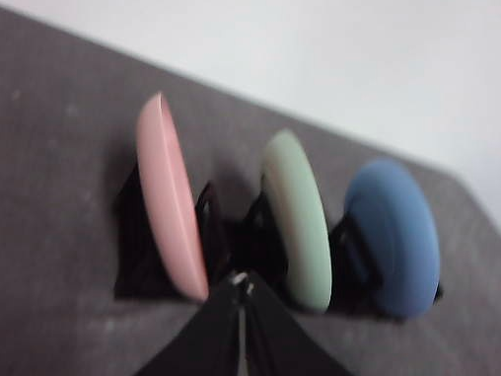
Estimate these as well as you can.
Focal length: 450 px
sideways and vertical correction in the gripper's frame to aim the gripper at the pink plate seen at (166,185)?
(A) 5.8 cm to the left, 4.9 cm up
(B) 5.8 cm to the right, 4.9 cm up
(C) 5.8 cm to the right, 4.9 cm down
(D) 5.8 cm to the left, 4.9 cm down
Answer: D
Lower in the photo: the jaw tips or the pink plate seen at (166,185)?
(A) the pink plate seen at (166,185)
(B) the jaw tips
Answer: B
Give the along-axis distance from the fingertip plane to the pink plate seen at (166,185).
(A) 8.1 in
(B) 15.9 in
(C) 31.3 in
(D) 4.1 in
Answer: A
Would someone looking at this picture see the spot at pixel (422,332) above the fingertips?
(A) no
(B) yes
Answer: A
